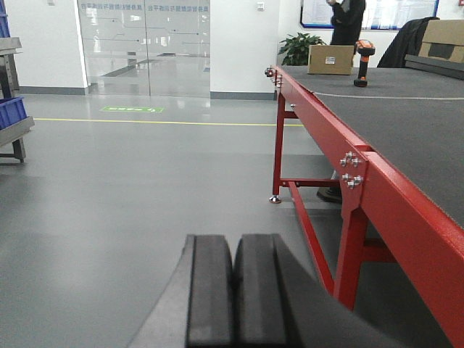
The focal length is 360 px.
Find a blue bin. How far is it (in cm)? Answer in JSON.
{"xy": [11, 106], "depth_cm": 240.9}
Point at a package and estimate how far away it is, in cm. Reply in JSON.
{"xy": [328, 59], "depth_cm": 193.6}
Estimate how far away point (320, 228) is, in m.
1.917
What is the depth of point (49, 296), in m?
1.403
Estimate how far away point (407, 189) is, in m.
0.548
